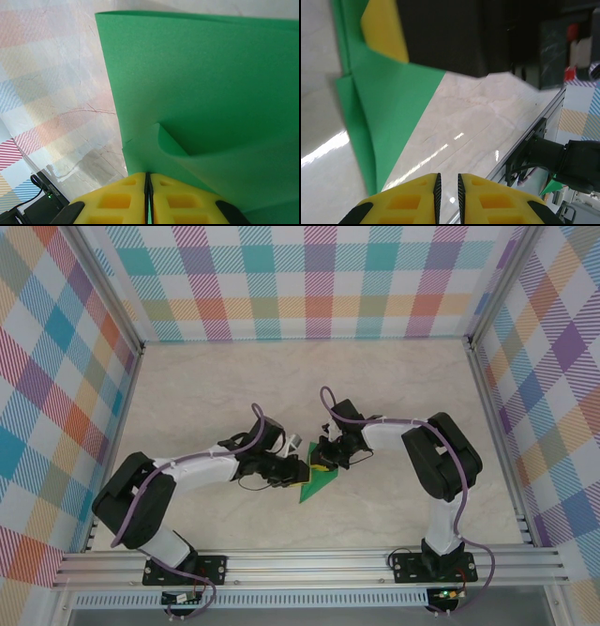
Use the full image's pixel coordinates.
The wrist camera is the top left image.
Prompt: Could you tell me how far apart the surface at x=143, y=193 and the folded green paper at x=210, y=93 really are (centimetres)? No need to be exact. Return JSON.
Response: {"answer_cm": 4}

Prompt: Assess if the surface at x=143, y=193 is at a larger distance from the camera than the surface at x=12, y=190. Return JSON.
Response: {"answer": false}

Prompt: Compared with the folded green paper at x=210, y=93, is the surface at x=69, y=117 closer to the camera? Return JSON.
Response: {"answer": false}

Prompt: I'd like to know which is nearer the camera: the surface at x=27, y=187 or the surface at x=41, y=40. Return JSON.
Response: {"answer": "surface at x=41, y=40"}

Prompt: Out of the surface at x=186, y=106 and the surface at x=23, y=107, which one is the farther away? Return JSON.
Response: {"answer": "surface at x=23, y=107"}

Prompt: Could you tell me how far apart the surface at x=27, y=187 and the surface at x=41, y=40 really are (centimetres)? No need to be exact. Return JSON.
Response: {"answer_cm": 74}

